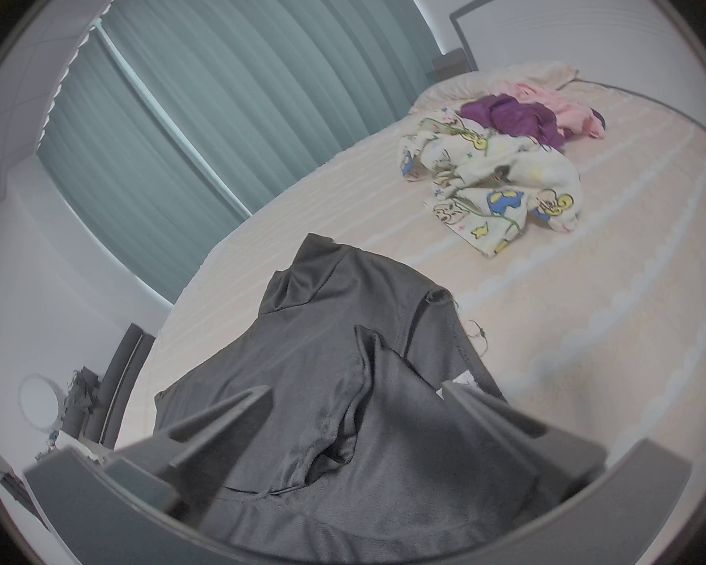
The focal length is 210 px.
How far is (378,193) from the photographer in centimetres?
39.2

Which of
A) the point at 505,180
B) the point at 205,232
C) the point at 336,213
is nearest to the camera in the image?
the point at 505,180

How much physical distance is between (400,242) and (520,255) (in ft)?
0.45

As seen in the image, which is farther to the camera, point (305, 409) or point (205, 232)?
point (205, 232)

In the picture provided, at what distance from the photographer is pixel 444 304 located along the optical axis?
0.548 ft

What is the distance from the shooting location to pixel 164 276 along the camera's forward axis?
170.6 centimetres

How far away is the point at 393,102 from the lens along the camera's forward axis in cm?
109.5

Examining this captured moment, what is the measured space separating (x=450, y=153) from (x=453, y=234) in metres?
0.11

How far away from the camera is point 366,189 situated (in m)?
0.44

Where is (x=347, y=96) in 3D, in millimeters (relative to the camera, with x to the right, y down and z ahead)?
(-30, -1166, 1041)

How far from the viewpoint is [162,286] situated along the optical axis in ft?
5.84

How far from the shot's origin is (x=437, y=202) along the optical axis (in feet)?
0.87

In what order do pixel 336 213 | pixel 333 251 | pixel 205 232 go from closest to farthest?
pixel 333 251 → pixel 336 213 → pixel 205 232

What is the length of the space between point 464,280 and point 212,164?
5.545 ft

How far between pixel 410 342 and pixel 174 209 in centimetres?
199.7

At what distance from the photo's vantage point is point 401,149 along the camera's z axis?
12.99 inches

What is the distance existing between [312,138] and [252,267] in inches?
44.57

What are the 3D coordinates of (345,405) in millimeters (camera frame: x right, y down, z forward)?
(-6, 98, 152)

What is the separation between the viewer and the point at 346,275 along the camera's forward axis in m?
0.24

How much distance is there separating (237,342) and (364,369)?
23.3 centimetres

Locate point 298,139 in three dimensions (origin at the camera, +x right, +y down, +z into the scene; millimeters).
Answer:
(-354, -937, 1176)

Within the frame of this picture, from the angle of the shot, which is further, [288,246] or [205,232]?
[205,232]

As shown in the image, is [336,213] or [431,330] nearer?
[431,330]
